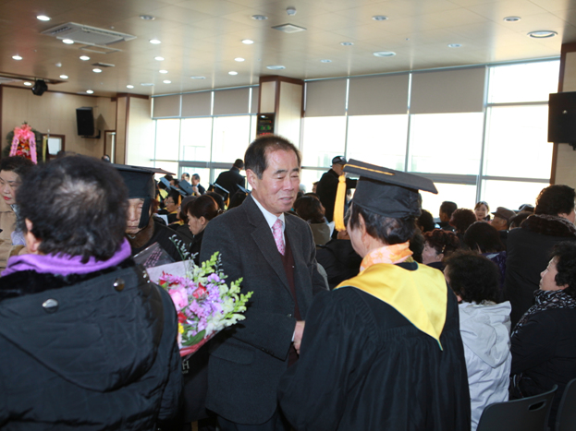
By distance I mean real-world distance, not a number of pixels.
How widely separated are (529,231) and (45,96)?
17.4m

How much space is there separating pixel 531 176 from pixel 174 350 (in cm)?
916

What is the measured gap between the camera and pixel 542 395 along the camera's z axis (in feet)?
7.23

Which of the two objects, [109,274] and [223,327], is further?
[223,327]

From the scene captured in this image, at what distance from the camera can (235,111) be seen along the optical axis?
13.9 m

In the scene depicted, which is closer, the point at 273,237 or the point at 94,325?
the point at 94,325

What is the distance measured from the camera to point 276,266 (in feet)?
6.51

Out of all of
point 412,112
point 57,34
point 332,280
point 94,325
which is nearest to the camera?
point 94,325

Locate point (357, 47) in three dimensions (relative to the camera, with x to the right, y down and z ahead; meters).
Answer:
(1.20, -2.90, 8.54)

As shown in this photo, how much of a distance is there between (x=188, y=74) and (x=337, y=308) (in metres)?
11.7

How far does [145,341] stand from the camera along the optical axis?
3.75 feet

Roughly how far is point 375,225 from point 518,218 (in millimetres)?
3882

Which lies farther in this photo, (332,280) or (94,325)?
(332,280)

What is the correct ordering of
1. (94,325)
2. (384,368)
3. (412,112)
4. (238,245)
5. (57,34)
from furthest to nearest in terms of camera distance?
1. (412,112)
2. (57,34)
3. (238,245)
4. (384,368)
5. (94,325)

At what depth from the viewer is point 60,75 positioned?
1355 centimetres

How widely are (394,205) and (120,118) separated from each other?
16.5 meters

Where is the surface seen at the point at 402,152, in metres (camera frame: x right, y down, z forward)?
(2.48, -1.36, 10.73)

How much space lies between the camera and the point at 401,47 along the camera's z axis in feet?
27.5

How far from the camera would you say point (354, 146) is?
11584 millimetres

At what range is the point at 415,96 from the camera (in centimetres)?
1035

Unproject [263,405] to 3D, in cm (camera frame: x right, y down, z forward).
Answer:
(-10, 73, 190)

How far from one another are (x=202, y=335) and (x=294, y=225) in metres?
0.88

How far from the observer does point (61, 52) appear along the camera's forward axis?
10.3 metres
